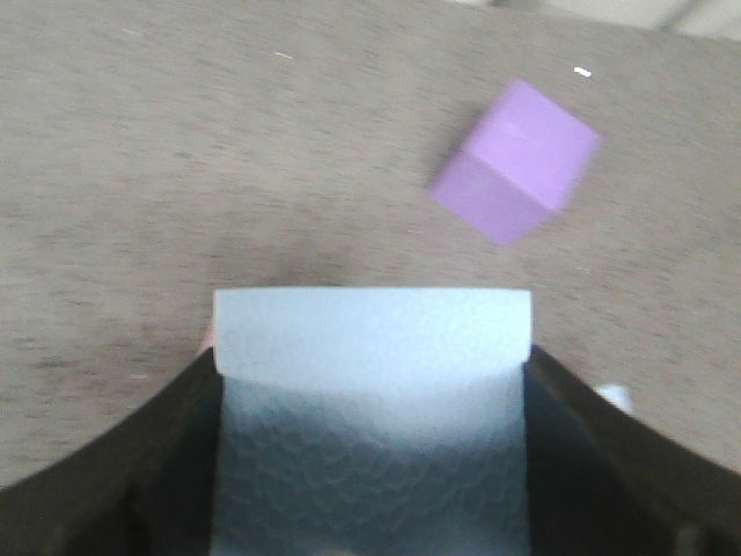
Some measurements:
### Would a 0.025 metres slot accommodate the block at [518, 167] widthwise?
no

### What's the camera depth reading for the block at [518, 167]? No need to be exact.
0.30 metres

